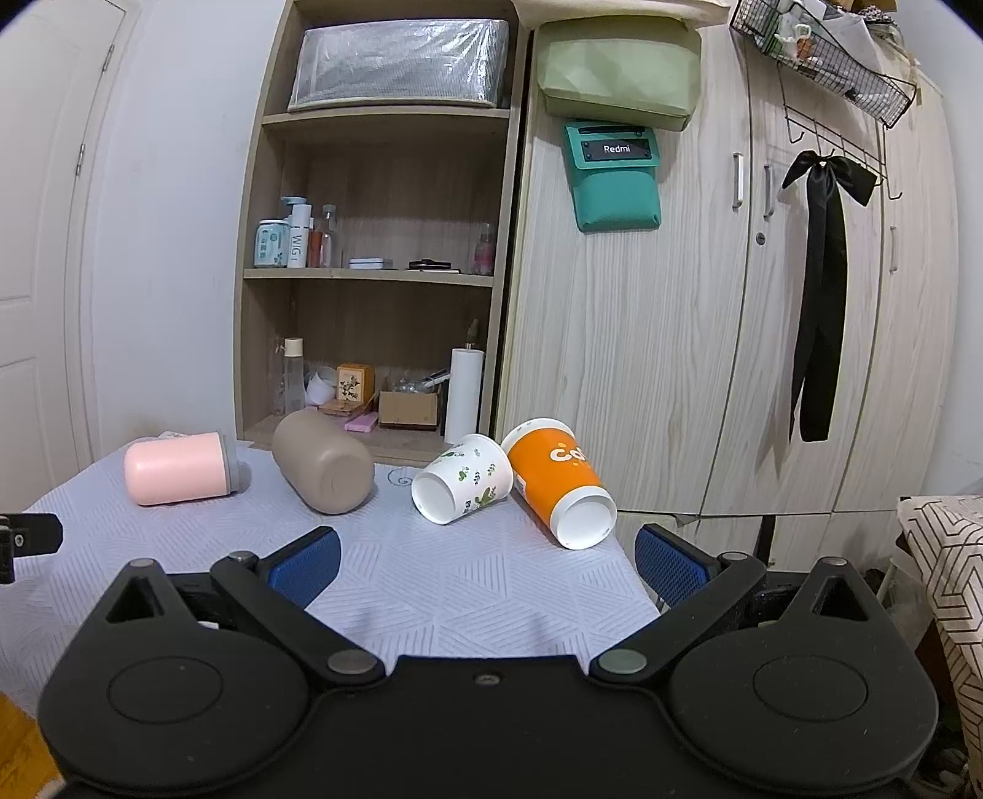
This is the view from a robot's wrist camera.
If you're looking at the taupe cup near x=325, y=471 in the image and want to look at the orange paper cup near x=560, y=482 next, which way do you shift your gaze, right or left?
A. right B. left
A.
From the camera's view, the space between the white leaf-print paper cup near x=462, y=479 and the pink cup near x=182, y=467 lies on which side of the white leaf-print paper cup near x=462, y=479, right or left?
A. right B. left
B.
A tray lid slides in from the camera's right side. Which is hidden first: the pink cup near x=182, y=467 or the white leaf-print paper cup near x=462, y=479?
A. the pink cup B. the white leaf-print paper cup
B.
If you counted objects on each side of the photo's vertical midline, which side's count, left or right, would leave out the taupe cup near x=325, y=471?
A. right B. left
A.
